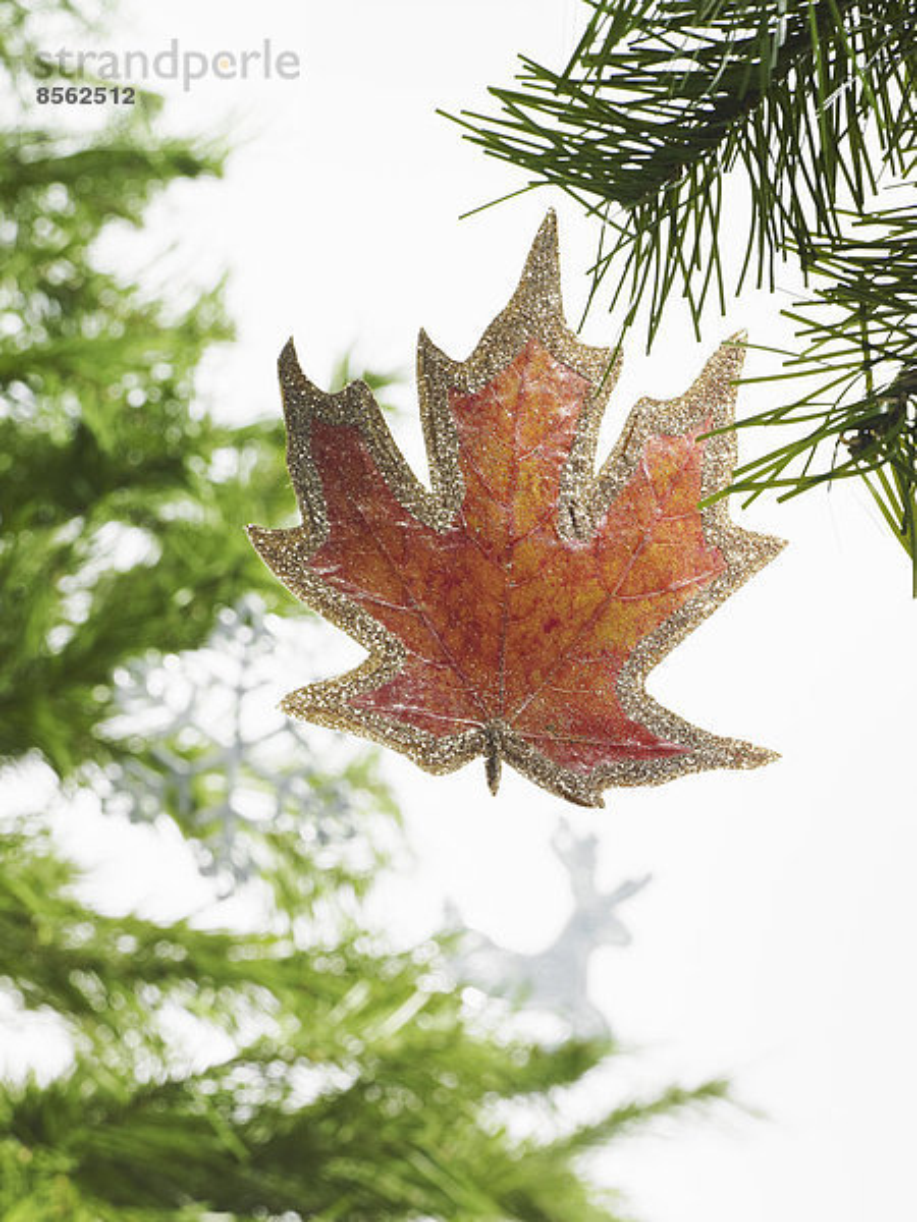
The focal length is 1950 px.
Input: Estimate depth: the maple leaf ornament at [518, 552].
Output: 340mm
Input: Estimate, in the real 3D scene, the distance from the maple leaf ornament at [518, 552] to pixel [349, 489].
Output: 31mm
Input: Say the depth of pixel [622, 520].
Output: 344mm
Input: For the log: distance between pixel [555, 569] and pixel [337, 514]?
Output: 39mm
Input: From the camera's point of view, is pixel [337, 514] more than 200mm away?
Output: Yes
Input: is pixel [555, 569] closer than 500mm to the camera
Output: Yes
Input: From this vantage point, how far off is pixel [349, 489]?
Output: 340mm
